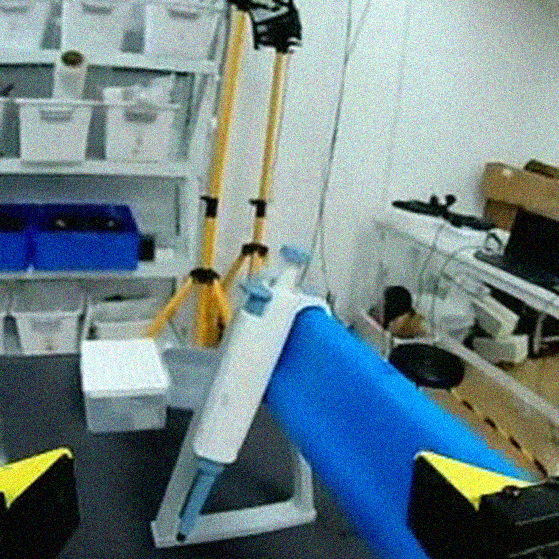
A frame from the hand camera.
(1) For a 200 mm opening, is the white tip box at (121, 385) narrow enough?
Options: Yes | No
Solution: Yes
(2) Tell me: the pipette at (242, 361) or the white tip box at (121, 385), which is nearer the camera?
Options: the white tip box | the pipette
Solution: the pipette
